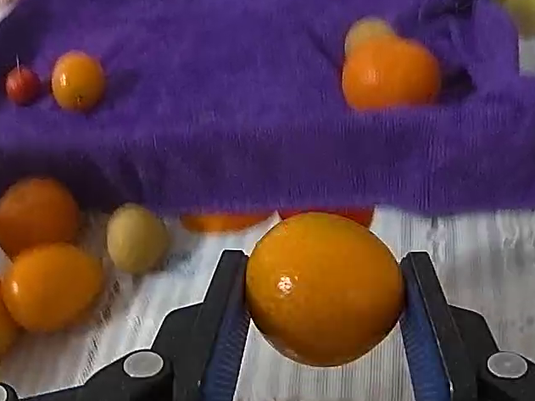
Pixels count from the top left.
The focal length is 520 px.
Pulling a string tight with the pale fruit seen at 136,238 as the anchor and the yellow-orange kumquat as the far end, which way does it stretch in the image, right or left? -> Right
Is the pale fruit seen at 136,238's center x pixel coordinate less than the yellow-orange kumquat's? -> Yes
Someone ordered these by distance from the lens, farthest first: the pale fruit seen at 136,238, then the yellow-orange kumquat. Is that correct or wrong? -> Correct
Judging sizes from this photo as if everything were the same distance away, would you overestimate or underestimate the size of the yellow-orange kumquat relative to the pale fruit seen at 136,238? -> Overestimate
